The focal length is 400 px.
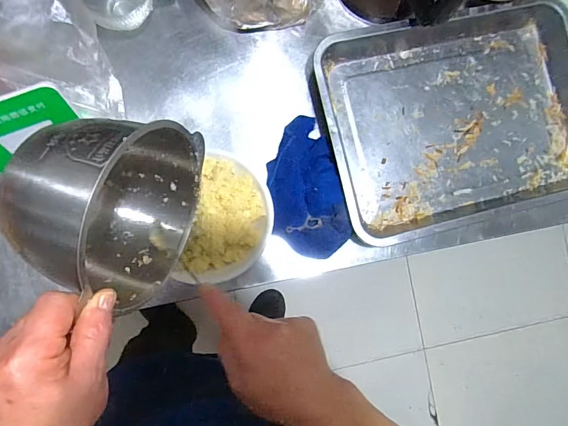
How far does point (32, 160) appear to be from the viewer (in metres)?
0.316

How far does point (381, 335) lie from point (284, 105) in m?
1.141

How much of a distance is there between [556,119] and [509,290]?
4.168ft

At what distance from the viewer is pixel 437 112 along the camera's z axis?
1.952 ft

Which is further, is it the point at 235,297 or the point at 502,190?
the point at 235,297

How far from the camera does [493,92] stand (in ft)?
2.000

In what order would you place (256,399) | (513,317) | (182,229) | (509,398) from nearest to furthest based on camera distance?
(256,399)
(182,229)
(513,317)
(509,398)

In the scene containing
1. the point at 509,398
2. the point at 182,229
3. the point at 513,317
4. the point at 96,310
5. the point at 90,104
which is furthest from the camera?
the point at 509,398

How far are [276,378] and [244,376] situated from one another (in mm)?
29

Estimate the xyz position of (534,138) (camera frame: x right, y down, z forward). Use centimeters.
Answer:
(38.7, -11.5, 60.8)

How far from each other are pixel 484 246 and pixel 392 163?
132.1cm

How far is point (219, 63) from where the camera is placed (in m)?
0.577

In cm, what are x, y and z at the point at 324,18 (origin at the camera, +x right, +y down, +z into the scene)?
(6.1, -28.6, 59.2)

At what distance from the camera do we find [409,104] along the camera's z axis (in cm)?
59.3

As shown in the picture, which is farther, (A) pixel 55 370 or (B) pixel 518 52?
(B) pixel 518 52

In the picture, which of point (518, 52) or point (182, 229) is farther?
point (518, 52)

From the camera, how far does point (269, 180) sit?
556 mm

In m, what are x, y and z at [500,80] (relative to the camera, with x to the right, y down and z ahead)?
(0.336, -0.206, 0.612)

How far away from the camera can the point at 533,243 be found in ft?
5.085

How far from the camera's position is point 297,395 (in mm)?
341

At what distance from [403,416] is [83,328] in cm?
144.6

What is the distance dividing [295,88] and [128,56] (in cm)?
23.6

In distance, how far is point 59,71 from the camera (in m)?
0.523
